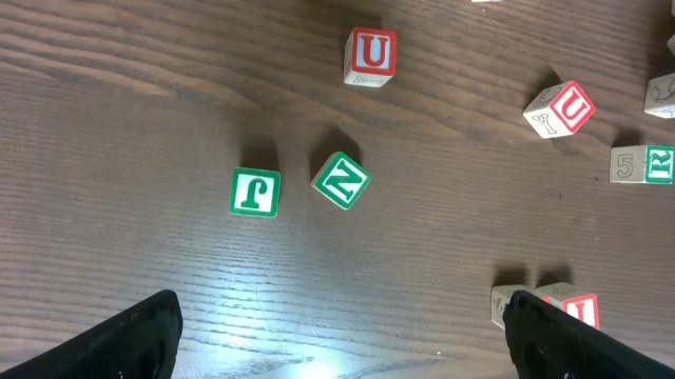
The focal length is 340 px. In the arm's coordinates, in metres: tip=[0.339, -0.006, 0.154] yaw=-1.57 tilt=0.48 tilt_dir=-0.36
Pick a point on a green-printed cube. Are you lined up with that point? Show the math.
Green-printed cube: pixel (341, 180)
Where the gripper would land: (298, 232)
Error right in the picture ≈ 0.026 m
Error up in the picture ≈ 0.039 m
Picture right, in the arm's axes = (cos(yaw), sin(yaw)) = (cos(-1.57), sin(-1.57)) = (0.001, -1.000)
Picture up, in the arm's axes = (-sin(yaw), cos(yaw)) = (1.000, 0.001)
Move = error right × picture right + error up × picture up = 0.026 × (0.001, -1.000) + 0.039 × (1.000, 0.001) = (0.039, -0.026) m
New position = tip + move = (0.339, -0.006) + (0.039, -0.026) = (0.378, -0.032) m
Distance to move = √(0.039² + (-0.026)²) = 0.047 m
Lined up (within 0.02 m)? 0.047 ≥ 0.02, so no
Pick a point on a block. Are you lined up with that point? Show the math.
Block: pixel (556, 114)
Where the gripper would land: (298, 232)
Error right in the picture ≈ 0.188 m
Error up in the picture ≈ 0.091 m
Picture right, in the arm's axes = (cos(yaw), sin(yaw)) = (cos(-1.57), sin(-1.57)) = (0.001, -1.000)
Picture up, in the arm's axes = (-sin(yaw), cos(yaw)) = (1.000, 0.001)
Move = error right × picture right + error up × picture up = 0.188 × (0.001, -1.000) + 0.091 × (1.000, 0.001) = (0.091, -0.188) m
New position = tip + move = (0.339, -0.006) + (0.091, -0.188) = (0.430, -0.194) m
Distance to move = √(0.091² + (-0.188)²) = 0.209 m
Lined up (within 0.02 m)? 0.209 ≥ 0.02, so no
